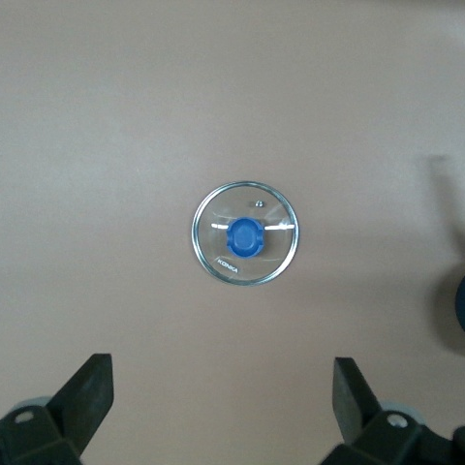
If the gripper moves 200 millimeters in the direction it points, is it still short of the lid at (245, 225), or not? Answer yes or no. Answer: yes
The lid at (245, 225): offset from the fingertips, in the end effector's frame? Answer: 7 millimeters to the right, 44 millimeters up, 400 millimeters forward
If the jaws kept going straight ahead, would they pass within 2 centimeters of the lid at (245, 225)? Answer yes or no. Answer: no
